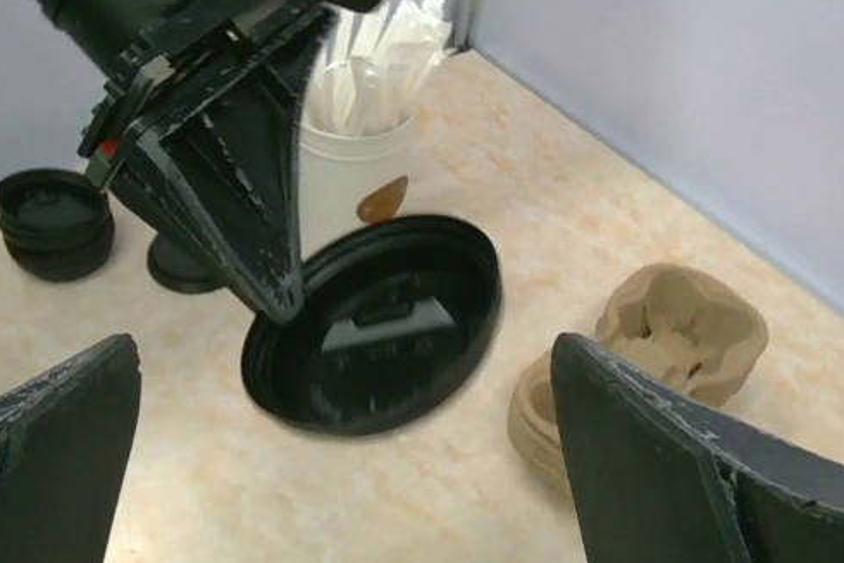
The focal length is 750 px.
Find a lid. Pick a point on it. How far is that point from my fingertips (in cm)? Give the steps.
Where the fingertips would meet: at (345, 349), depth ≈ 14.9 cm
Lid: at (352, 369), depth ≈ 24.1 cm
Forward = object depth − fingertip depth = 24.1 − 14.9 = 9.2 cm
Right of the fingertips ≈ 0.0 cm
Down from the fingertips ≈ 1.9 cm
Distance = √(forward² + right² + down²) = √(9.2² + 0.0² + 1.9²) = 9.4 cm
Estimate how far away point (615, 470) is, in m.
0.113
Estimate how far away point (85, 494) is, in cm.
11.7
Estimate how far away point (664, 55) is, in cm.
78.6
